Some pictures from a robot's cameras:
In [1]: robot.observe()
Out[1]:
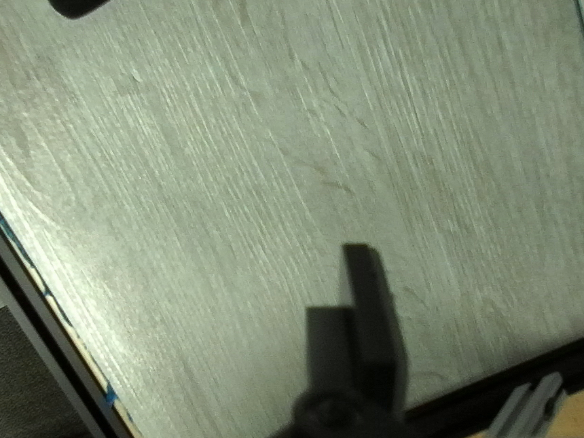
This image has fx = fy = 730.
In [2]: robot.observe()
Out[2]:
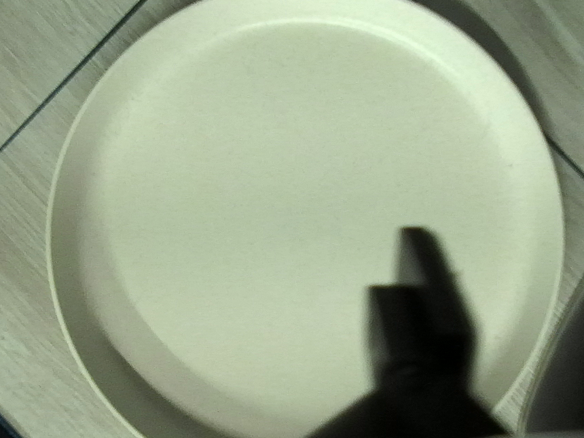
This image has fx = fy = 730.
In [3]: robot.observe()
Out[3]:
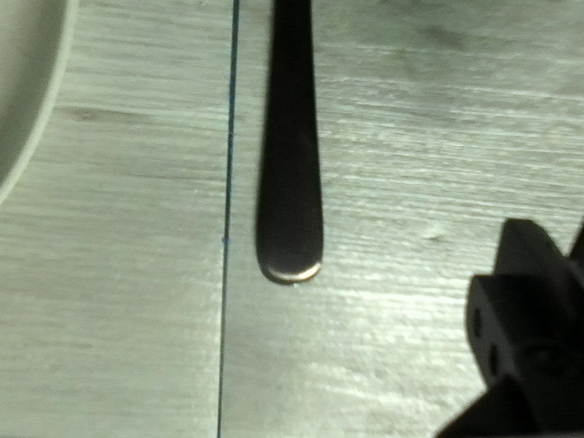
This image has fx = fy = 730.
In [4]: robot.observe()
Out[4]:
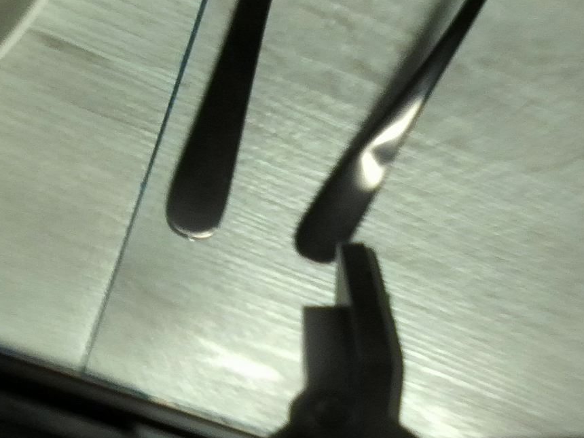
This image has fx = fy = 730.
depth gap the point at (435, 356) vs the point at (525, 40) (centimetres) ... 4.6
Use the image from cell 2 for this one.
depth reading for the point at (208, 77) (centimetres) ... 38.5
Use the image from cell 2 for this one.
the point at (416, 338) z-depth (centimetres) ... 12.4
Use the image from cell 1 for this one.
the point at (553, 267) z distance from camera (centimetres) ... 41.8
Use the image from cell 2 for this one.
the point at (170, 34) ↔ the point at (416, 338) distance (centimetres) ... 28.1
